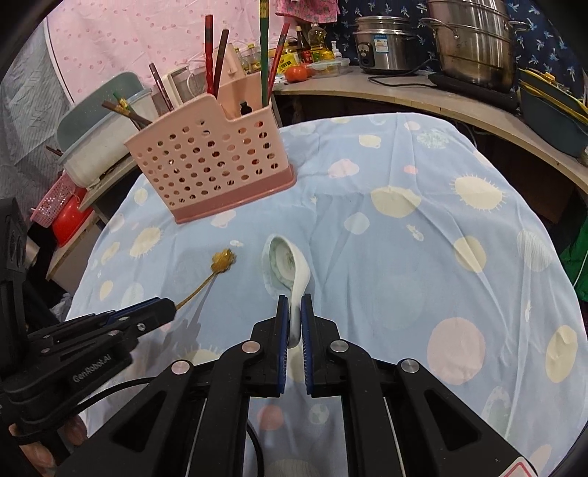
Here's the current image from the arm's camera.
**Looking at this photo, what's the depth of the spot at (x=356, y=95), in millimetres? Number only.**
485

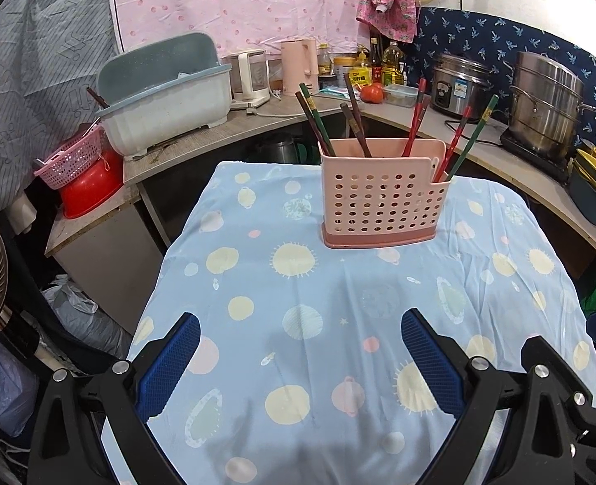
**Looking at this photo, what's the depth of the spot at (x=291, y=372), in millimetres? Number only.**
247

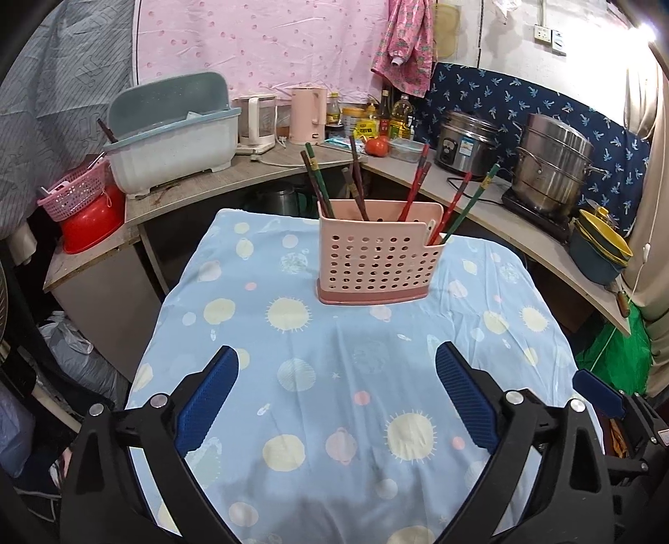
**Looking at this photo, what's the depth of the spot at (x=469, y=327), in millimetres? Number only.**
362

